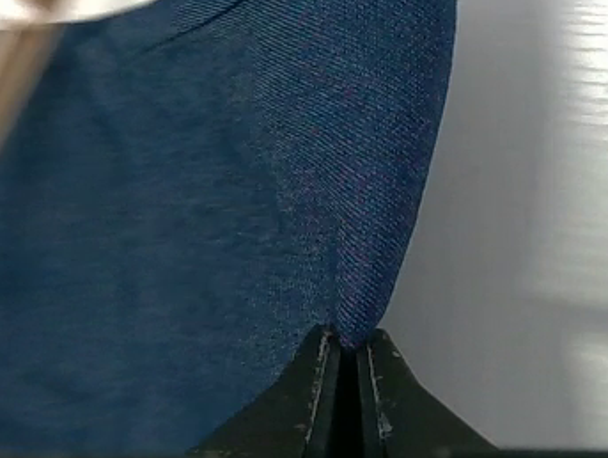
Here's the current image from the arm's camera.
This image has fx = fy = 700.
Of point (440,16) and point (2,157), the one farther from the camera is point (2,157).
The actual distance between point (117,217) and point (109,345) is close to 5.0 cm.
The estimated distance from point (2,157) to point (596,102) is 22.5 cm.
The camera depth at point (381,343) is 12.9 cm.
Relative to the camera, point (117,217) sits at a depth of 25.9 cm.
Between point (596,102) and point (109,345), the greater distance from the camera belongs to point (109,345).
The estimated depth of point (146,295) from the camera is 25.5 cm.
Point (146,295) lies at a distance from point (381,343) of about 14.5 cm.
